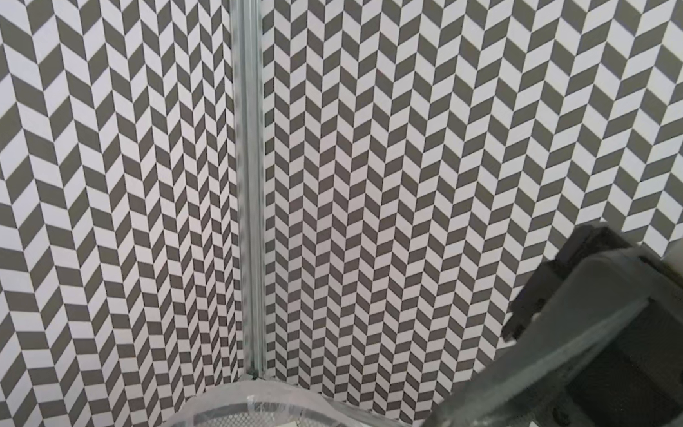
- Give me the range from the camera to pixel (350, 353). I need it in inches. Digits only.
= 29.1
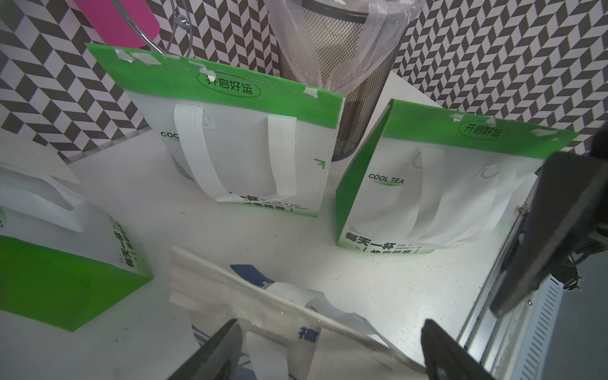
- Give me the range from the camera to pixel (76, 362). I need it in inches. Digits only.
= 11.1
